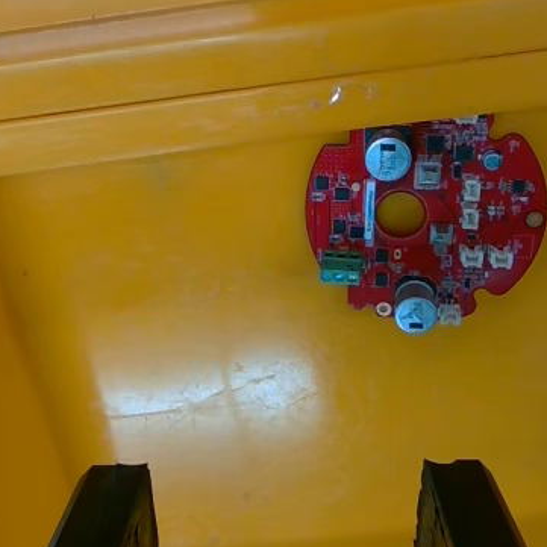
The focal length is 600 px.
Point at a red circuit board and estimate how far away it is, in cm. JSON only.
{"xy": [512, 209], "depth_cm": 22.4}
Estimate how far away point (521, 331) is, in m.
0.260
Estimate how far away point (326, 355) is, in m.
0.265
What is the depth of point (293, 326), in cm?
26.0
